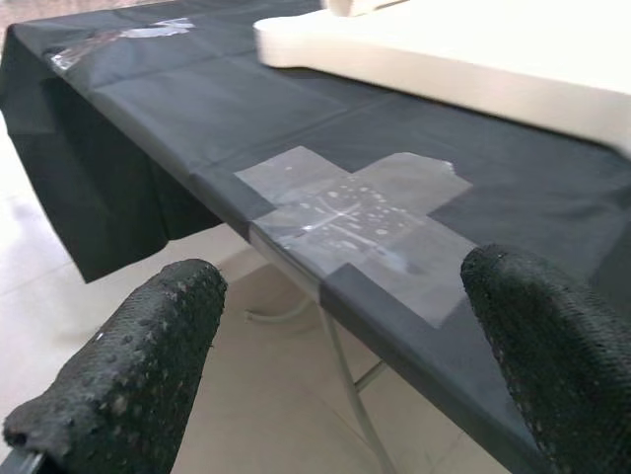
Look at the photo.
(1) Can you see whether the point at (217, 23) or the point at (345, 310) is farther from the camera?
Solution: the point at (217, 23)
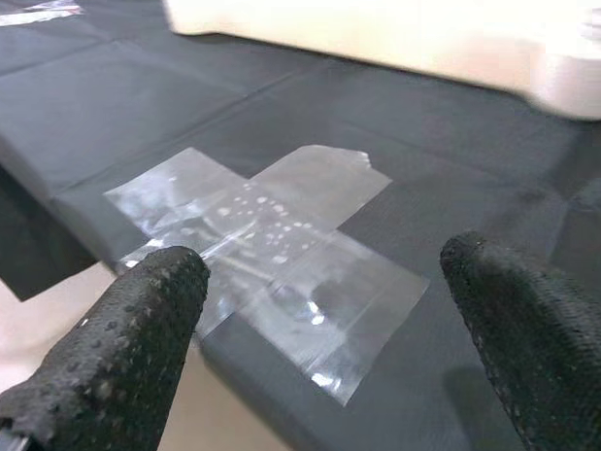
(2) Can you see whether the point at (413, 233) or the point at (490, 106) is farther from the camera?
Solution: the point at (490, 106)
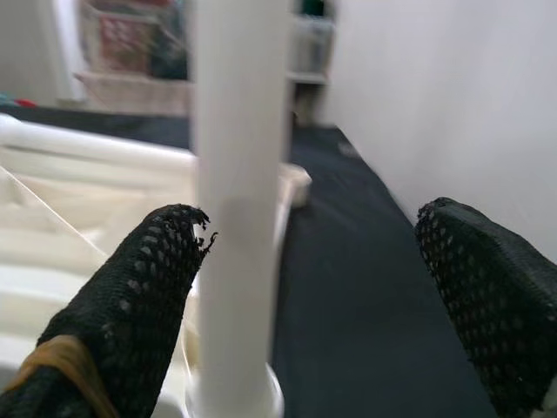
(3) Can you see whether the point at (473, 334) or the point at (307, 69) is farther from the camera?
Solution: the point at (307, 69)
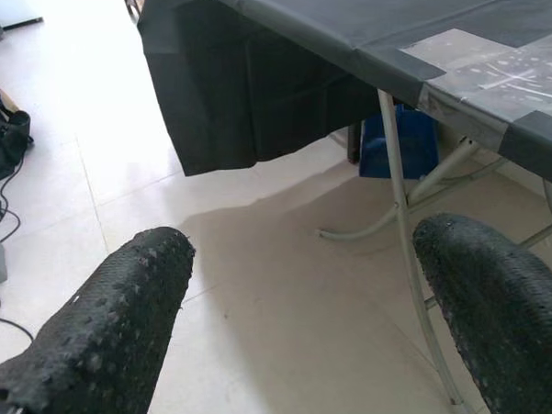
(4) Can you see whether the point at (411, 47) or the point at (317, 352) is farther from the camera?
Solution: the point at (317, 352)
